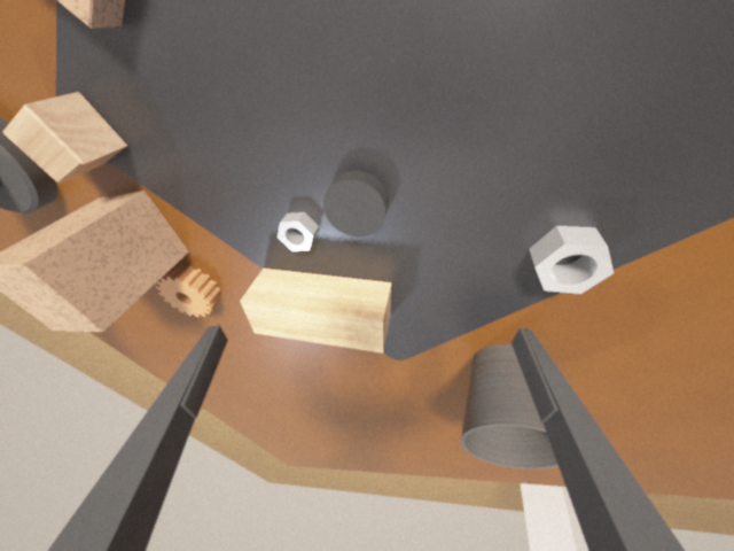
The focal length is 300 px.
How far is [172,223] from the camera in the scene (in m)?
0.264

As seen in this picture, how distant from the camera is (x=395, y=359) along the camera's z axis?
1.087ft

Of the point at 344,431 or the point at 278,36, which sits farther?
the point at 344,431

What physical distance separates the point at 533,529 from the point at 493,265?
2596 mm

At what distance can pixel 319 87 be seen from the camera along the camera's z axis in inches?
6.68

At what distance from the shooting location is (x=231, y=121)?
0.193 m

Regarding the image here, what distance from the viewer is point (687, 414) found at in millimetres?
291

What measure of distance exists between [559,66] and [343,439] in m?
0.557

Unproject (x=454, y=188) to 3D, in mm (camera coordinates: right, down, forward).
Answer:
(56, -55, 192)

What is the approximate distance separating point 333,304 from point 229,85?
159mm

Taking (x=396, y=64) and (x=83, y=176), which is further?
(x=83, y=176)

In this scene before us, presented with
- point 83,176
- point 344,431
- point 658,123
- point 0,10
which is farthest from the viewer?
point 344,431

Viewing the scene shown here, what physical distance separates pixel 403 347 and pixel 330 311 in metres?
0.112

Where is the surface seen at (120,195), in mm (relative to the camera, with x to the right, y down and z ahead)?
(-205, -66, 251)

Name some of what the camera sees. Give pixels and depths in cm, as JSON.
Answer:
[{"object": "cup", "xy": [504, 406], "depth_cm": 22.8}, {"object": "nut", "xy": [295, 238], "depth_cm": 23.8}, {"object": "cap", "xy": [356, 203], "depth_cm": 19.7}, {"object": "gear", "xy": [190, 286], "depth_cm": 28.9}, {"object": "block", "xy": [320, 309], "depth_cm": 23.7}, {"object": "box", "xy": [91, 263], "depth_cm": 20.8}]

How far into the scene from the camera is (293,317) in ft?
0.811

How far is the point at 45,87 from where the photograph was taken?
0.671ft

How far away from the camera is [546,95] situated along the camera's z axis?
15.1cm
